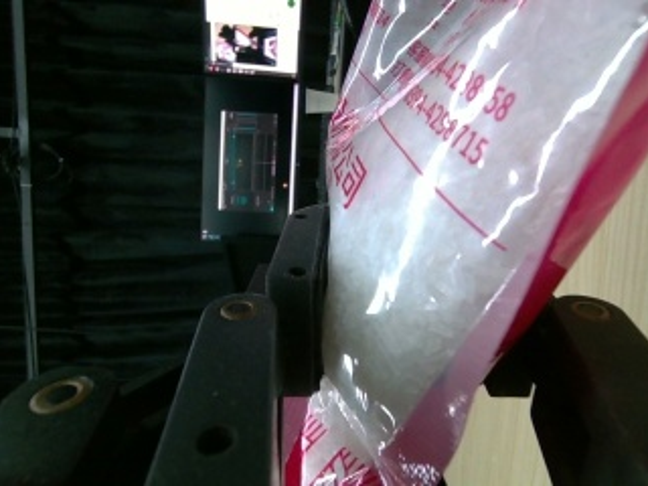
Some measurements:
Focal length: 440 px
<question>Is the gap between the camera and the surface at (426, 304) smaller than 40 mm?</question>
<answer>Nope.</answer>
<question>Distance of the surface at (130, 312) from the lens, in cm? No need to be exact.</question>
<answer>263 cm.</answer>
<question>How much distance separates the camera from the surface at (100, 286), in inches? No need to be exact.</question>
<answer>103 in.</answer>
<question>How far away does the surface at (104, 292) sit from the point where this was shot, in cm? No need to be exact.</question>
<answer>261 cm.</answer>
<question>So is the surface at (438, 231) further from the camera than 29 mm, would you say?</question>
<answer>Yep.</answer>
